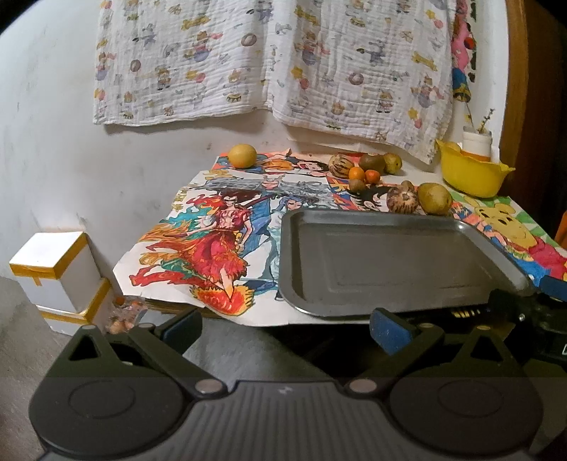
depth diff the yellow bowl seen at x=473, y=176 - the brown striped fruit seen at x=403, y=201:
10.2 centimetres
lens-to-yellow-green pear seen at x=434, y=203 distance:
38.5 centimetres
estimated depth of the point at x=384, y=332:
11.2 centimetres
the yellow lemon seen at x=242, y=155 distance to camera:
52.6 centimetres
distant one of the point at x=190, y=136, the empty grey metal tray seen at x=390, y=262:
the point at x=190, y=136
